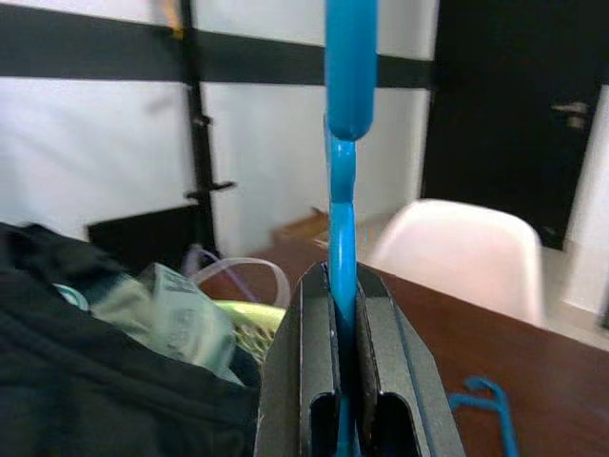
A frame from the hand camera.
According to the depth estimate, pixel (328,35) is 3.1 inches from the camera.
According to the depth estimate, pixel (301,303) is 3.3 inches from the camera.
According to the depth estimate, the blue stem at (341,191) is 3.4 inches from the camera.
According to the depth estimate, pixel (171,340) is 13.1 inches from the camera.
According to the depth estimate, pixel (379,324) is 3.0 inches from the camera.
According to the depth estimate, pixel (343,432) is 3.1 inches from the camera.
